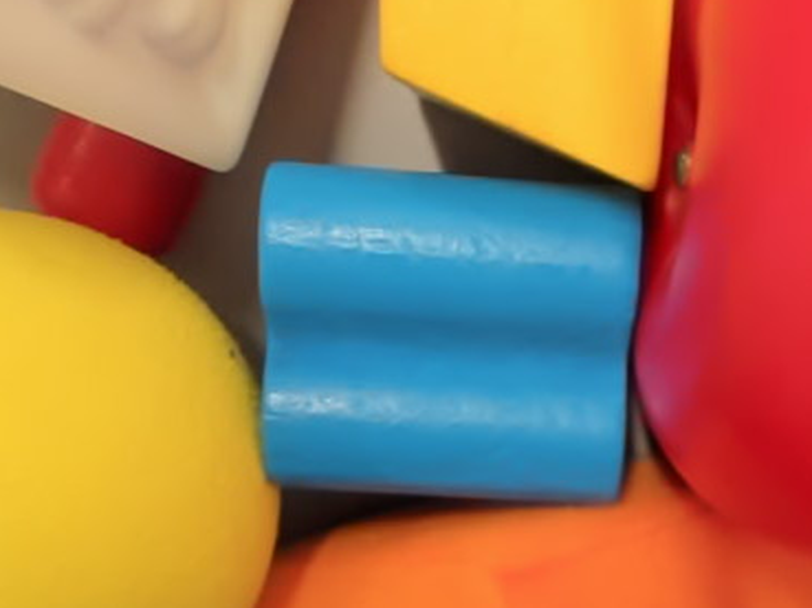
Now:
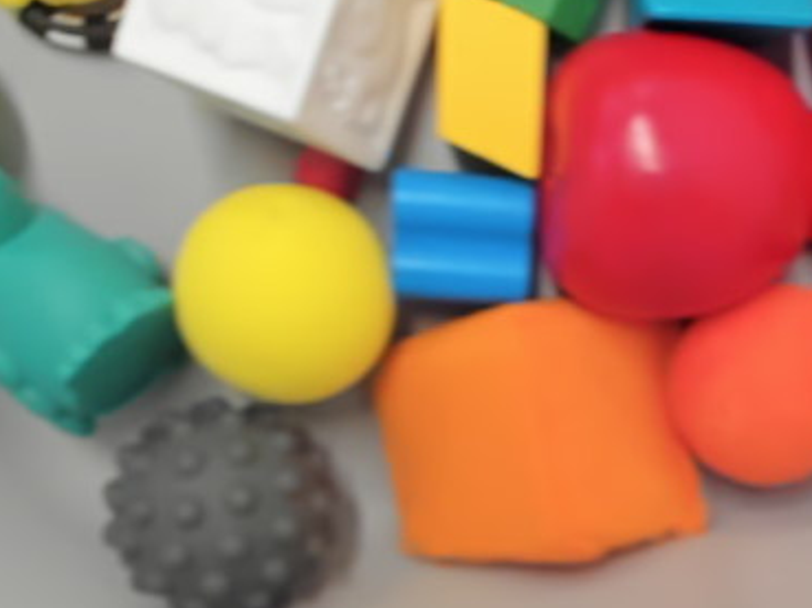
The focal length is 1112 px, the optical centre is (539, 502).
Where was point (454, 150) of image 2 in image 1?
[427, 113]
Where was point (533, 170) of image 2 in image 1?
[641, 167]
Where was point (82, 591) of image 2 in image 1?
out of view
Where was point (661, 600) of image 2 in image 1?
out of view
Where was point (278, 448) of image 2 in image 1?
out of view
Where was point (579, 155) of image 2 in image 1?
out of view
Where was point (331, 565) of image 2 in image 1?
out of view
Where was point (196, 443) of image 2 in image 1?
out of view
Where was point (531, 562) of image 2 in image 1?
out of view
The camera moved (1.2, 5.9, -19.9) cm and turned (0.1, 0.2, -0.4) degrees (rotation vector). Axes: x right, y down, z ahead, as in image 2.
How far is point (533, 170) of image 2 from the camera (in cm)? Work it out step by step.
Same point in image 1: (641, 167)
Lens distortion: small
Without the rotation = (641, 167) rotated by (-0.1, -0.2, 0.4) degrees = (639, 170)
Disparity in x = 639 − 533 = 106 px
Pixels from centre = 639 − 539 = 100 px
Depth = (focal length × move right − pixels from centre × move ahead) / disparity = (1112 × 1.2 − 100 × (-19.9)) / 106 = (1334.4 − (-1990)) / 106 = 3324.4 / 106 = 31.4 cm
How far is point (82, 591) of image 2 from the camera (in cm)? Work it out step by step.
Same point in image 1: out of view, so can't triangulate
Depth ≈ 35.1 cm
